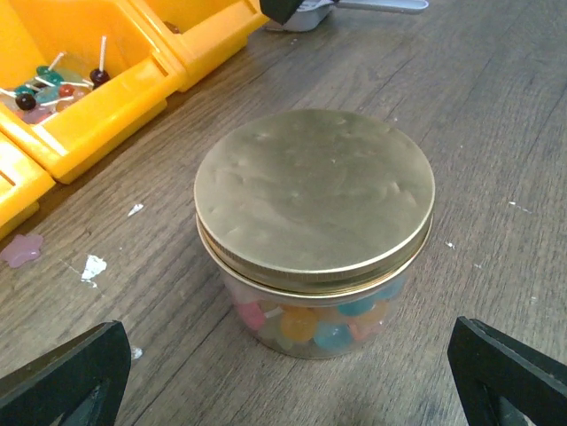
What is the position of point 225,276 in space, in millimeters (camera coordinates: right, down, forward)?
(-21, 21, 118)

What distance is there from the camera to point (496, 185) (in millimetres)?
197

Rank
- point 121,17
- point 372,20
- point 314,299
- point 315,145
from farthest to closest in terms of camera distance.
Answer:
point 372,20
point 121,17
point 315,145
point 314,299

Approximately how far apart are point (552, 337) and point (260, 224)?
130 mm

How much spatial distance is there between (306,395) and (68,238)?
0.521 feet

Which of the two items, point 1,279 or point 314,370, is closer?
point 314,370

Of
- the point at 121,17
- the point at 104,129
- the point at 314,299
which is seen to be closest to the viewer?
the point at 314,299

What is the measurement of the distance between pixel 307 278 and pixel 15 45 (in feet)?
1.157

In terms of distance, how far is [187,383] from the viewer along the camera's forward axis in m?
0.141

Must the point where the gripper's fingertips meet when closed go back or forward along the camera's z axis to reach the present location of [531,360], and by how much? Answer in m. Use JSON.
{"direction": "back", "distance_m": 0.028}

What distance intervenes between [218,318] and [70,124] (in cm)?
14.4

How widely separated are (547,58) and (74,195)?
37.6 centimetres

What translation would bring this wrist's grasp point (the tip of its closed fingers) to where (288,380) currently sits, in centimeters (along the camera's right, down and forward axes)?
(0.0, 3.1, 4.4)

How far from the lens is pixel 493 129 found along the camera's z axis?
0.755 feet

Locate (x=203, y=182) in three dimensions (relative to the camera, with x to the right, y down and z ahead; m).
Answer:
(-0.029, -0.011, 0.119)

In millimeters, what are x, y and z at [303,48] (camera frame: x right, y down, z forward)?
(16, -161, 333)

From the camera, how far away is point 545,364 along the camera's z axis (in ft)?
0.216

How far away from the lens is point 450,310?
152mm

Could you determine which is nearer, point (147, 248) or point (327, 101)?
point (147, 248)

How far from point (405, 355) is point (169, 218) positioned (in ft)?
0.468

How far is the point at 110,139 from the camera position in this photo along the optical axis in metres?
0.234

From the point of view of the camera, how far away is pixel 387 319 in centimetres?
14.3

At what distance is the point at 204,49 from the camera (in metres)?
0.268

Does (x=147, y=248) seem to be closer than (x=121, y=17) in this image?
Yes

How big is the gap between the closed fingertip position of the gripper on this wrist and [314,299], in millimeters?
15

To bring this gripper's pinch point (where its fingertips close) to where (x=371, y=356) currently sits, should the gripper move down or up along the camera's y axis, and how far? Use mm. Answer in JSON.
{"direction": "down", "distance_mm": 23}

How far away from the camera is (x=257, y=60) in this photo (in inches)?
12.76
